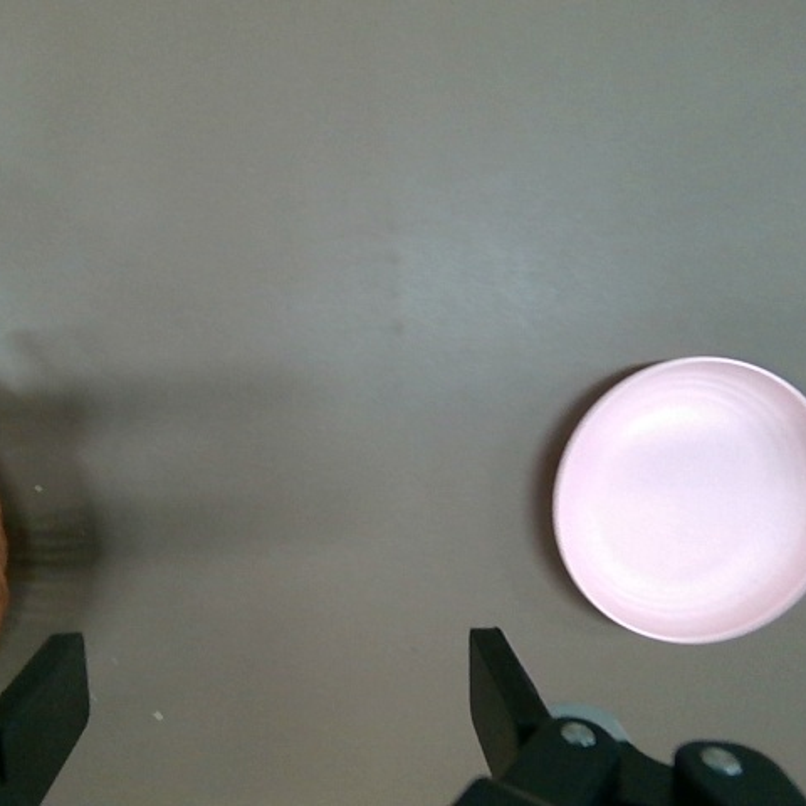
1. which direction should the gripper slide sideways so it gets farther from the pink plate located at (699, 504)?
left
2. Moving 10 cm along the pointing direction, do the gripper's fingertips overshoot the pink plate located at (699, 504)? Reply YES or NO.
NO
